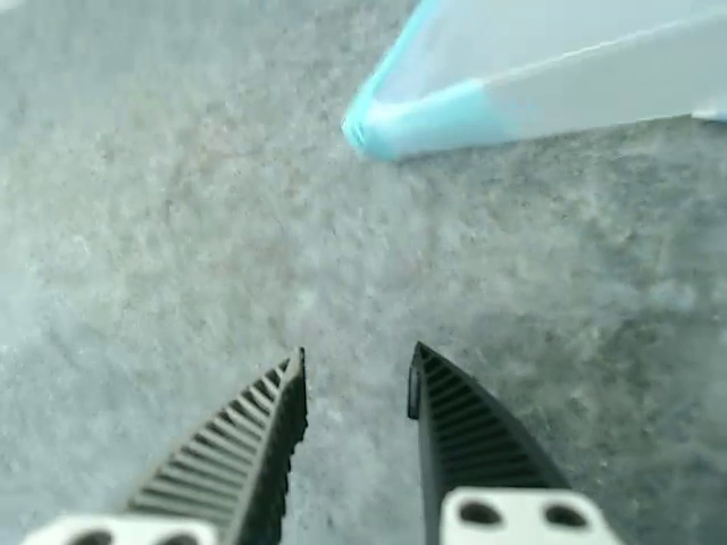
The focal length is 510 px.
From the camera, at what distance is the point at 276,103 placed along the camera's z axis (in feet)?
0.757

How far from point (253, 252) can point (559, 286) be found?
11.8 cm

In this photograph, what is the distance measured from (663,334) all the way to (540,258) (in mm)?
41

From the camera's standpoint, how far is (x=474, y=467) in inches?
3.43

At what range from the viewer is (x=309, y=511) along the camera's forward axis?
169 millimetres

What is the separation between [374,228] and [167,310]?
0.315 ft

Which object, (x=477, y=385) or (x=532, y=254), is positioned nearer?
(x=477, y=385)

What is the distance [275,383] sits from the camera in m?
0.116

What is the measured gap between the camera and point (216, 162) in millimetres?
232

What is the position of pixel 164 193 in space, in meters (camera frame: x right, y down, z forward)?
(-0.091, -0.038, 0.238)

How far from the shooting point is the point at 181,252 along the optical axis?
22.4cm

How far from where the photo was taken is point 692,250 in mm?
152

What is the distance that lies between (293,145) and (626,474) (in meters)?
0.169

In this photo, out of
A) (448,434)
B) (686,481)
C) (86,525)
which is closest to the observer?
(86,525)

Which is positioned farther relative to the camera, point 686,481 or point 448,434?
point 686,481

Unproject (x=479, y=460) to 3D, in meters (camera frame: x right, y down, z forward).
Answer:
(0.020, 0.032, 0.089)

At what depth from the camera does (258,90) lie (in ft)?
0.779

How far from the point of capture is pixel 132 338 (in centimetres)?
21.9

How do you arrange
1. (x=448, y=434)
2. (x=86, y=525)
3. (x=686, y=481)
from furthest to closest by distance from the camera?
(x=686, y=481), (x=448, y=434), (x=86, y=525)

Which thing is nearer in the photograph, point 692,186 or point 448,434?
point 448,434

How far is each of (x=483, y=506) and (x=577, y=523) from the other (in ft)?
0.043

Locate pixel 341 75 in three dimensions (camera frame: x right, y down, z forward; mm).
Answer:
(-9, -87, 223)

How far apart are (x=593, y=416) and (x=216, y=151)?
18.6 centimetres
